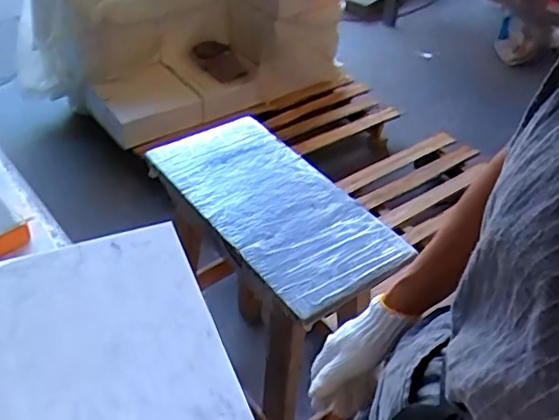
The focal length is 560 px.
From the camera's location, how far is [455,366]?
31.4cm

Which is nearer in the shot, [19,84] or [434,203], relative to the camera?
[434,203]

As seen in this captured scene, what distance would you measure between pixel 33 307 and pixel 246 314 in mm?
1080

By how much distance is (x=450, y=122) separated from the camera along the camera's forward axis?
2092 mm

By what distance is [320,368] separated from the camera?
604 mm

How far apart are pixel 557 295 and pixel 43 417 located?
1.530ft

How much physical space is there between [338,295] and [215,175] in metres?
0.340

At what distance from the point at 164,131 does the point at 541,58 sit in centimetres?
163.7

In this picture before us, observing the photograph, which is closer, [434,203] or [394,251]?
[394,251]

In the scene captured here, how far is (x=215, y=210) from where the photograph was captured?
0.980m

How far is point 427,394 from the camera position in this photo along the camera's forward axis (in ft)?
1.346

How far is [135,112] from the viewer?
6.225ft

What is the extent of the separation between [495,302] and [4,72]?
2105 mm

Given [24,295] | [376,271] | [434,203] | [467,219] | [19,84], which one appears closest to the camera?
[467,219]

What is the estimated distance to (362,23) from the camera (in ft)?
8.140

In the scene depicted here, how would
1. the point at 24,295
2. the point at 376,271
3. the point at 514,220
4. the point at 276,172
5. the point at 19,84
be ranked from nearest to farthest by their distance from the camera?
the point at 514,220 < the point at 24,295 < the point at 376,271 < the point at 276,172 < the point at 19,84

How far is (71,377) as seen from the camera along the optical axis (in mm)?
548

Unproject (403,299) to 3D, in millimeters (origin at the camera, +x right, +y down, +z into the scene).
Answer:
(120, 87, 545)

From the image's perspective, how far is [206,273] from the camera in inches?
53.62

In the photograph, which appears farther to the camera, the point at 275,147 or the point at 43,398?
the point at 275,147

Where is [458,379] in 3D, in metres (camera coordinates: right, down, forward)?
(0.097, 0.091, 0.304)

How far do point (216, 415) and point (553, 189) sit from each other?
0.391 m

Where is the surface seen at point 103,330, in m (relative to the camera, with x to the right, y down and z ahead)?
(-0.183, 0.126, 0.588)
